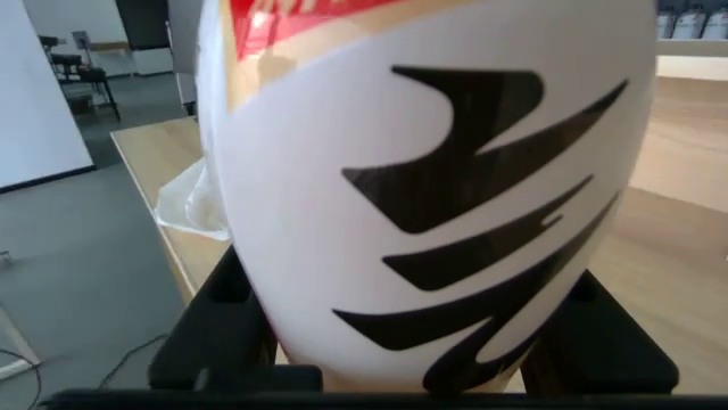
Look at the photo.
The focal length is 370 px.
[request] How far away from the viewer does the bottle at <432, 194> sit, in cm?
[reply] Approx. 5.1 cm
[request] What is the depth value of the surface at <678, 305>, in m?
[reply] Approx. 0.306 m
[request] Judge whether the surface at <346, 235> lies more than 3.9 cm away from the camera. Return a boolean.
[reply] True
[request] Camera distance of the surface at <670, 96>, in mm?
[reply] Approx. 427 mm
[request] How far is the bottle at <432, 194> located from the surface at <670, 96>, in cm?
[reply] Approx. 52.1 cm
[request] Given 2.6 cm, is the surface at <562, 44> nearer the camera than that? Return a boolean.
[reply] False
